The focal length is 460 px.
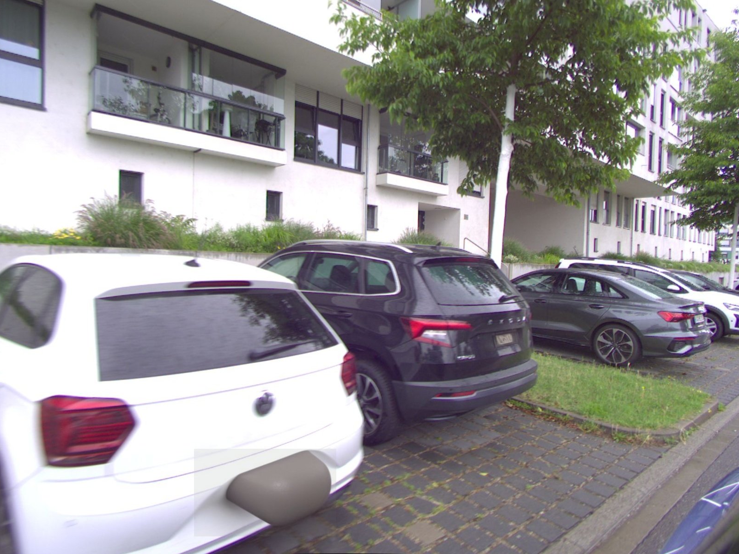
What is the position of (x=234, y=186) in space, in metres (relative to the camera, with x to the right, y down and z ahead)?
(-3.79, -2.44, 12.60)

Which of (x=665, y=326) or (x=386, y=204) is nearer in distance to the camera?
(x=665, y=326)

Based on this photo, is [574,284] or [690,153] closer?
[574,284]

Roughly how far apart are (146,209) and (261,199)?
14.9 feet

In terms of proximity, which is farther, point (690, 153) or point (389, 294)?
point (690, 153)

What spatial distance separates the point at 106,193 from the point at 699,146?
1996 cm

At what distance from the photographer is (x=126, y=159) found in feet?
35.0

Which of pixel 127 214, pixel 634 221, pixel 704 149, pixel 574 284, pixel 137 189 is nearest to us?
pixel 574 284

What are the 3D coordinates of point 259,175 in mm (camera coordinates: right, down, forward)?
(-3197, -2840, 13093)

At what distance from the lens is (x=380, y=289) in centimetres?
373

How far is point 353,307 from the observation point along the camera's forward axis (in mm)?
3802

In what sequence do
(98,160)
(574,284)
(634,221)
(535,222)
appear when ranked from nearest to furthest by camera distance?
(574,284), (98,160), (535,222), (634,221)

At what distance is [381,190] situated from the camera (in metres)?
16.5

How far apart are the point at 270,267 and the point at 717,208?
20.3m

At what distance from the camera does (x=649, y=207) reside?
37.5 metres

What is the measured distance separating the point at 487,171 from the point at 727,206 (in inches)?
570

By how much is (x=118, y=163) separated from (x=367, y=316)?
31.6ft

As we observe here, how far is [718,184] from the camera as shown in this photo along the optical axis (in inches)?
621

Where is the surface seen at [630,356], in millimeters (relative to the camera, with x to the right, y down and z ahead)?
(3957, 1168, 7212)

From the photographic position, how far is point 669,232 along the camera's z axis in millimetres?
41277

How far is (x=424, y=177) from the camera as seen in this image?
56.6 feet

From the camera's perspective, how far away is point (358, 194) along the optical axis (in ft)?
51.7

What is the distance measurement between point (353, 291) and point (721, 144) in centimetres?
1745
